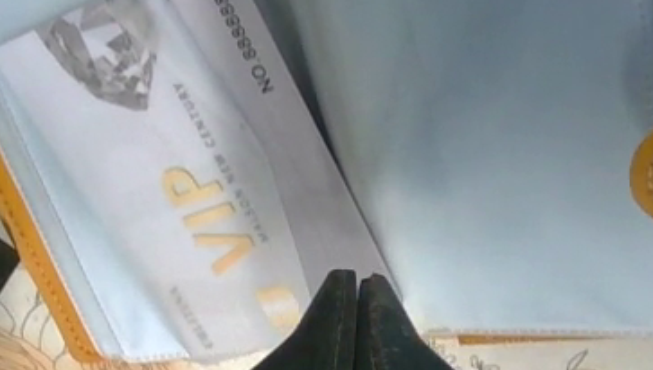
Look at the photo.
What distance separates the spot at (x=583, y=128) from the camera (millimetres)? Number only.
133
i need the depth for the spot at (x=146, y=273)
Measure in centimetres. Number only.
17.3
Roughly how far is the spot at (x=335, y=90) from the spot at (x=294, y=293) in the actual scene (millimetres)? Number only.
48
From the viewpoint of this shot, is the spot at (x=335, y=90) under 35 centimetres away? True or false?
True
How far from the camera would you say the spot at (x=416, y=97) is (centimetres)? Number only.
13.9
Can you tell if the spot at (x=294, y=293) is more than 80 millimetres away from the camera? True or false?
True
